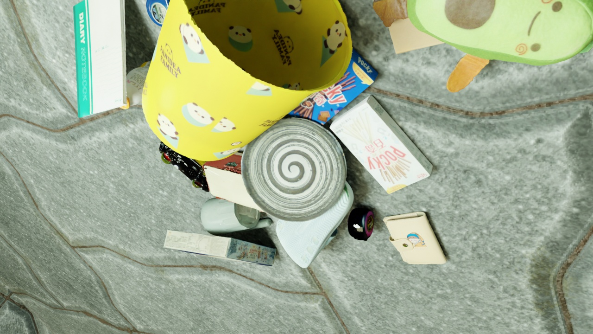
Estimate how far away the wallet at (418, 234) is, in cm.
77.7
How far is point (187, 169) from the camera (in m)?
0.88
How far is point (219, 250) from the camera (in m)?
0.94
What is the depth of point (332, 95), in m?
0.64
